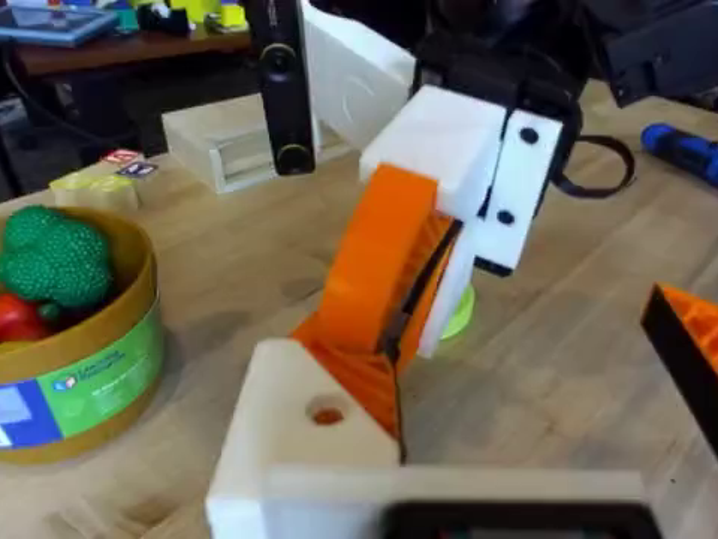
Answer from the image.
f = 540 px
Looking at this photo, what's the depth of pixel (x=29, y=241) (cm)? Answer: About 32.7 cm.
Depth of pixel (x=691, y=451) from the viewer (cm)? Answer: 32.9 cm.
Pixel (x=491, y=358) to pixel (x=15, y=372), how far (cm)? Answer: It's about 28.7 cm.
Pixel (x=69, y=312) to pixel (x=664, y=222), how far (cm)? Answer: About 54.2 cm, straight-line.
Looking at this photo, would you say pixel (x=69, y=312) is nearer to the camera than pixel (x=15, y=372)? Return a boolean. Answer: false
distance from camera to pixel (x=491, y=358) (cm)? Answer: Approximately 39.2 cm.
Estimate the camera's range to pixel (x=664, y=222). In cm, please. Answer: Close to 55.0 cm.
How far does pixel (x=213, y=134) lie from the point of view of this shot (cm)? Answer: Depth: 57.1 cm.
